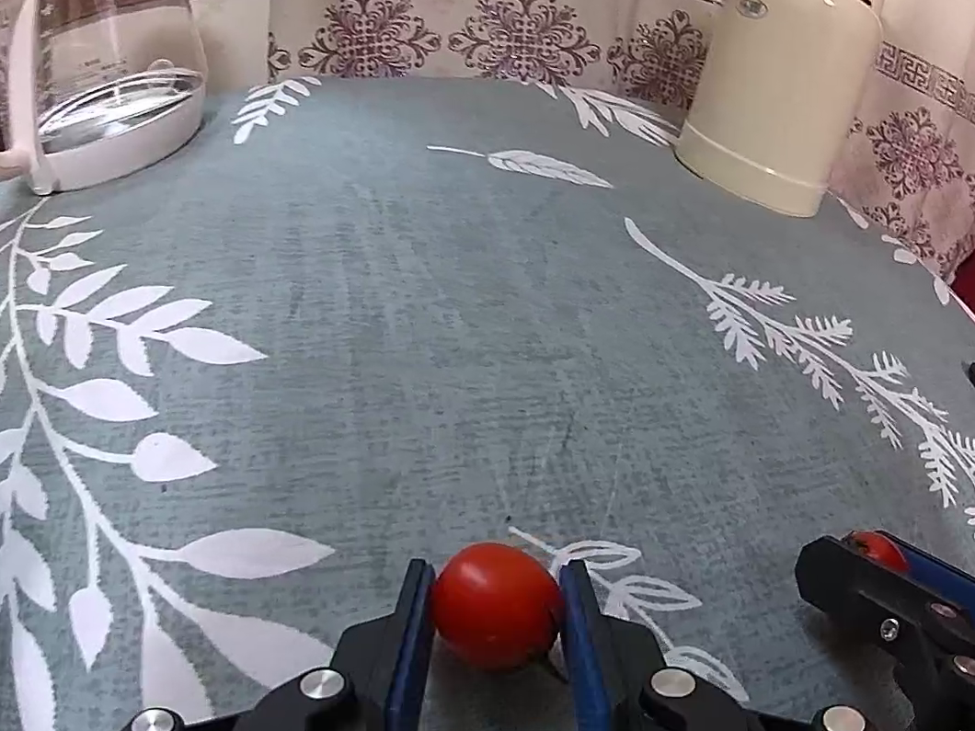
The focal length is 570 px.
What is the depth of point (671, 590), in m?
0.146
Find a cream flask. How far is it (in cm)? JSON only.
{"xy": [789, 56], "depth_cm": 27.5}
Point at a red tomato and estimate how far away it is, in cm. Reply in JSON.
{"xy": [497, 603], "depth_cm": 10.6}
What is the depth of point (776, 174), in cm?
33.4
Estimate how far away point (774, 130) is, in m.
0.315
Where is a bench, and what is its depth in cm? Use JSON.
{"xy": [407, 314], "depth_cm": 20.7}
